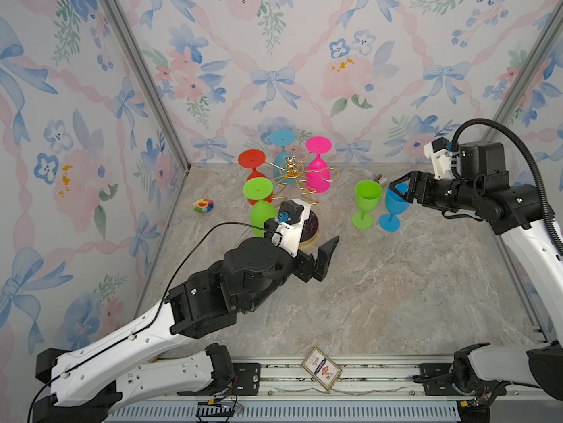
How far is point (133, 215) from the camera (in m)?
0.92
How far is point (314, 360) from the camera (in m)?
0.77
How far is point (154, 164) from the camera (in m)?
1.06
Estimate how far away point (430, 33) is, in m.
0.88
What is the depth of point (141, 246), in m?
0.96
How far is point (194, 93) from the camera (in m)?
1.02
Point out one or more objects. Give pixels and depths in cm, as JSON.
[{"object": "red wine glass", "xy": [253, 158], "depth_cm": 82.7}, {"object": "teal wine glass", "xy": [282, 138], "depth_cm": 88.1}, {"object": "rainbow flower plush toy", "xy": [202, 205], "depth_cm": 108.5}, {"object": "pink wine glass", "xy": [318, 171], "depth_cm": 81.3}]
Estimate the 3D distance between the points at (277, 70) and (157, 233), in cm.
69.7
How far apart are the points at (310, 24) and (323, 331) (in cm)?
86.9
